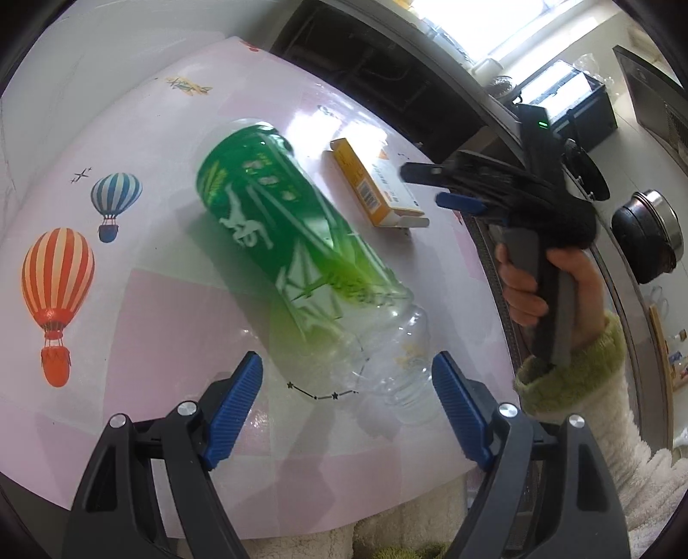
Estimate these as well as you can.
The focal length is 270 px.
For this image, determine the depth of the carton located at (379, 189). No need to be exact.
~0.26 m

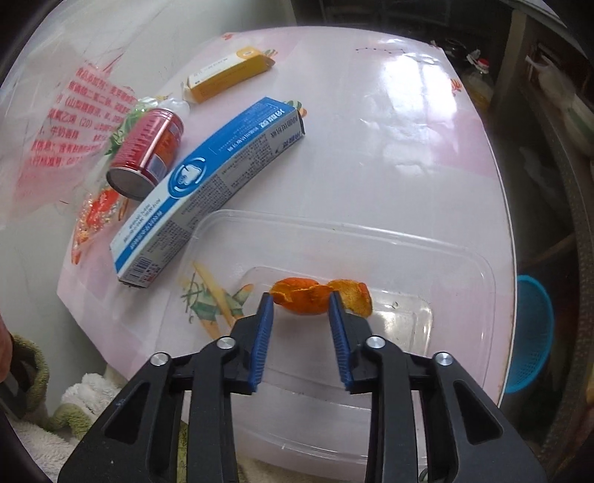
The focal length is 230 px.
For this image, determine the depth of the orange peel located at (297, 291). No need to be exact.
~0.12 m

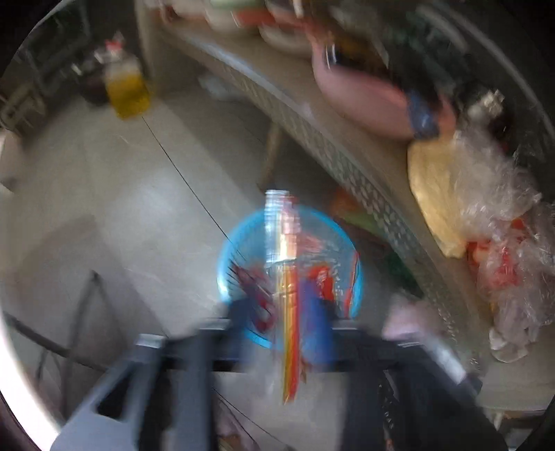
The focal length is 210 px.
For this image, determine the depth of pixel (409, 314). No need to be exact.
~0.49 m

